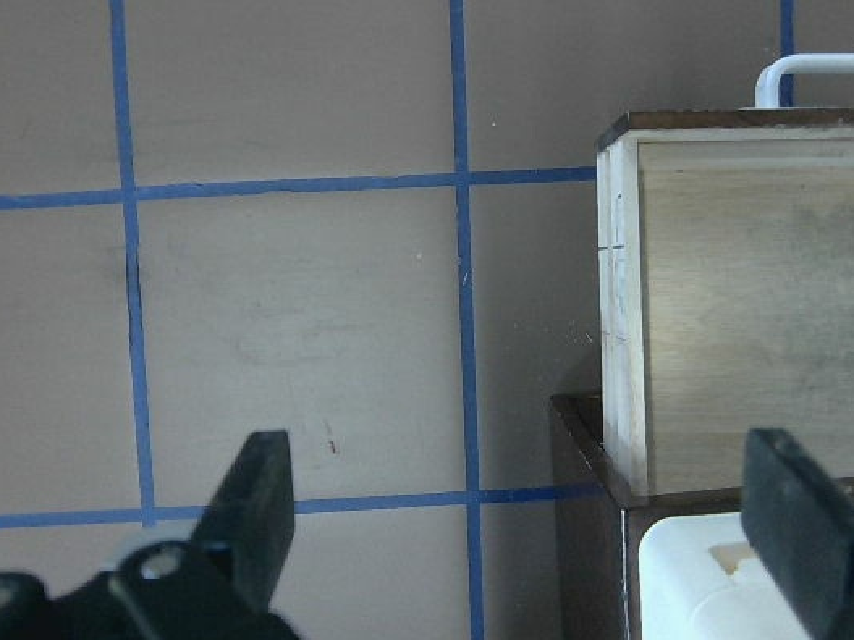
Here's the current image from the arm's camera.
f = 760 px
What's the forward offset of the handle from the fingertips along the tool axis?
A. 27.0 cm
B. 49.1 cm
=> A.
what correction lines the end effector up with the handle? horizontal and vertical
A. right by 16.3 cm; up by 8.8 cm
B. left by 16.3 cm; up by 8.8 cm
C. right by 16.3 cm; down by 8.8 cm
D. left by 16.3 cm; down by 8.8 cm
=> A.
